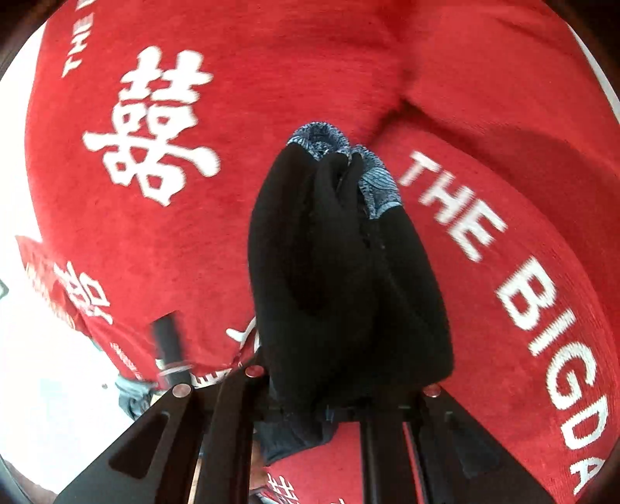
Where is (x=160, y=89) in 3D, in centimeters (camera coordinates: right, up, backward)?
(-14.9, 18.2, -16.5)

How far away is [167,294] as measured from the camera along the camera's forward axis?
0.355 m

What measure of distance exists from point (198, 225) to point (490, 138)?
0.298m

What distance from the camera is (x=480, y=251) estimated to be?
12.0 centimetres

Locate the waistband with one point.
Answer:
[376,186]

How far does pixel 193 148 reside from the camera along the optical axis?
0.678 feet

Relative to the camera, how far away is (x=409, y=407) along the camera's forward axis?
0.214 ft

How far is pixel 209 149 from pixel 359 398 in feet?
0.784

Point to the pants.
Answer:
(329, 271)

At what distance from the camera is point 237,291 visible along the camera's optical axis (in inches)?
13.01

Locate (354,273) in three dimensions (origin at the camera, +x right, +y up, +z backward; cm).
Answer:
(2.2, -0.4, -10.3)

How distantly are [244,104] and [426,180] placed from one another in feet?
0.566

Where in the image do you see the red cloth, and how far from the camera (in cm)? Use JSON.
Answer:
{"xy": [484, 155], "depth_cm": 11.7}

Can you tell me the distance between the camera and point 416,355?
98 millimetres

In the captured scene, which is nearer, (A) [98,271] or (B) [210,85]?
(B) [210,85]

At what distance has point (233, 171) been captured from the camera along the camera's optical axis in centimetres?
21.8

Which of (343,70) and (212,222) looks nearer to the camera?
(343,70)

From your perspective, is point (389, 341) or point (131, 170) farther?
point (131, 170)

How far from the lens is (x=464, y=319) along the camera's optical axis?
0.123 meters

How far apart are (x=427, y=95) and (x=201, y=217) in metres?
0.261
